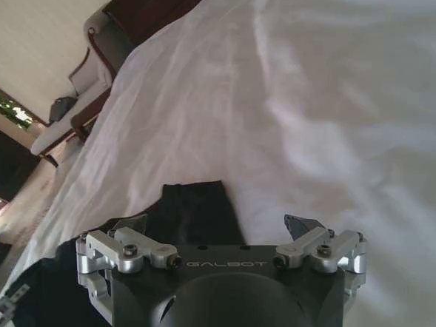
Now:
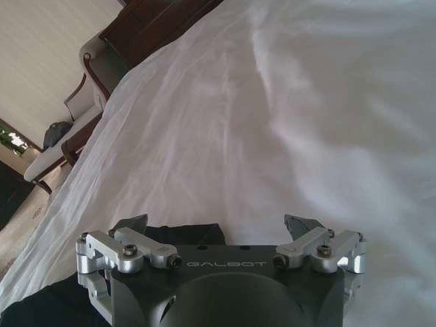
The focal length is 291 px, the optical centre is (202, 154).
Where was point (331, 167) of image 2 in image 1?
[310, 137]
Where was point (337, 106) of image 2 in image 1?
[320, 88]
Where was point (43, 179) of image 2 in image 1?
[49, 153]
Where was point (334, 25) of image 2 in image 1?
[326, 15]
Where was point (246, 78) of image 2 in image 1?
[248, 60]
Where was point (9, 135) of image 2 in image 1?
[14, 109]
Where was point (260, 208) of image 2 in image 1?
[255, 169]
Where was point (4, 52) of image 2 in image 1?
[7, 26]
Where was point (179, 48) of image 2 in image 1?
[185, 27]
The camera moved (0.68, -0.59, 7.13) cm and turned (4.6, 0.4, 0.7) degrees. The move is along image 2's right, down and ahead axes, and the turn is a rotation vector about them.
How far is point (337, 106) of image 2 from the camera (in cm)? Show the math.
Same point in image 1: (320, 88)
Lens distortion: small
Without the rotation = (320, 88) rotated by (-4.6, -0.4, -0.7) degrees = (315, 111)
Parallax in x = 315 − 337 = -22 px
Pixels from centre = 315 − 202 = 113 px
Depth = (focal length × move right − pixels from centre × move ahead) ÷ parallax = (291 × 0.68 − 113 × 7.13) ÷ (-22) = (197.88 − 805.69) ÷ (-22) = -607.81 ÷ (-22) = 27.6 cm
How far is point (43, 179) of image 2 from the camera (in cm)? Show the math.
Same point in image 1: (49, 153)
Lens distortion: small
Without the rotation = (49, 153) rotated by (-4.6, -0.4, -0.7) degrees = (46, 178)
Parallax in x = 46 − 43 = 3 px, too small to triangulate
Estimated depth ≈ 364.9 cm
